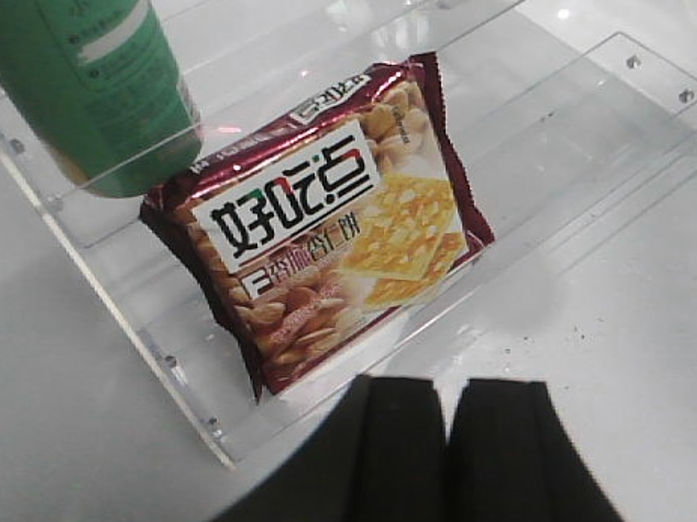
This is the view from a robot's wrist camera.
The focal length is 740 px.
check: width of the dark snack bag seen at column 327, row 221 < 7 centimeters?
no
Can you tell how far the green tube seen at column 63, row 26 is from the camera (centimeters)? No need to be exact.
26 centimeters from the camera.
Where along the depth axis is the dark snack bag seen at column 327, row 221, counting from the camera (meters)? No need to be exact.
The camera is 0.33 meters from the dark snack bag seen at column 327, row 221.
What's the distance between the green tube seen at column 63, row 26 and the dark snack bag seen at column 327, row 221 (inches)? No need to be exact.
They're about 5 inches apart.
